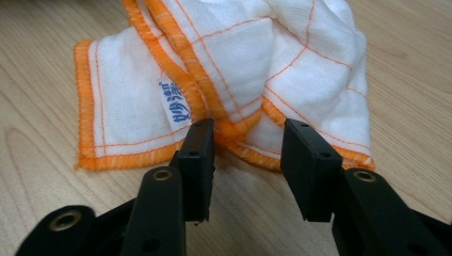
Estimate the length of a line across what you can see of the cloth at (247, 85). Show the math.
Physical span ≈ 15.5 cm
Edges: (78, 85), (366, 85)
Apparent span = 366 − 78 = 288 px
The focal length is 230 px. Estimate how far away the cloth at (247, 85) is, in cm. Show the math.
Distance from the camera = focal length × physical span ÷ apparent span = 230 × 15.5 ÷ 288 = 12.4 cm
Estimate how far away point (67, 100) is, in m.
0.124
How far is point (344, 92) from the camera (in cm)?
12.4
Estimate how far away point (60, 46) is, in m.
0.141
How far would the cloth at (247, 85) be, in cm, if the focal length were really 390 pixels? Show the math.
Distance from the camera = focal length × physical span ÷ apparent span = 390 × 15.5 ÷ 288 = 21.0 cm
